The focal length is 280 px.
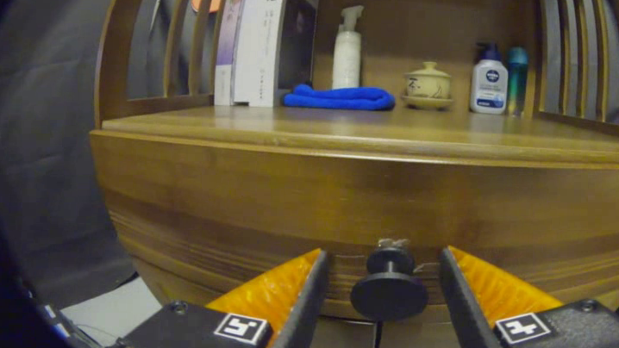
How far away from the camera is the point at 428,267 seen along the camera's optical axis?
5.55 inches

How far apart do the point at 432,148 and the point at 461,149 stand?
0.016 metres

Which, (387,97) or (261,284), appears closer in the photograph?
(261,284)

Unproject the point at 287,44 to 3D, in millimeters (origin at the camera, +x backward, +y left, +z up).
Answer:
(-355, 42, 206)

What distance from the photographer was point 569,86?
0.832 feet

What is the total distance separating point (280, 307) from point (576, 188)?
16.5 centimetres

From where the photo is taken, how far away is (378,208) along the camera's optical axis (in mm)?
139

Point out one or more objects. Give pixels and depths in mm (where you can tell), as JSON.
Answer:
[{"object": "round dark knob", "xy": [390, 287], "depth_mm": 113}, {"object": "countertop", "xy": [347, 127]}, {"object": "drawer", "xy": [390, 209], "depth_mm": 137}, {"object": "lid", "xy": [428, 70], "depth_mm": 369}, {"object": "teal bottle", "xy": [516, 79], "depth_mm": 353}, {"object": "white pump bottle", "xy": [347, 49], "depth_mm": 404}]

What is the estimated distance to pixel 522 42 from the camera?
1.101 ft

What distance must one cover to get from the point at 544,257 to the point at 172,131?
266 mm

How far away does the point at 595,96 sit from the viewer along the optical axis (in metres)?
0.197

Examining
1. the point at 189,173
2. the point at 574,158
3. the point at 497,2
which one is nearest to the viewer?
the point at 574,158

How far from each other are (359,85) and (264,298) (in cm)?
44.7

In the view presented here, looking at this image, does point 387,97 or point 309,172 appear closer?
point 309,172

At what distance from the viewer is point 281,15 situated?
1.026ft

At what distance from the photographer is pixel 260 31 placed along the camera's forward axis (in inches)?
12.72

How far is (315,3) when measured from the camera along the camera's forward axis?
0.408m

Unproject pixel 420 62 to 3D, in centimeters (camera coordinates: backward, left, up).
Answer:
(-41.7, -18.4, 22.3)
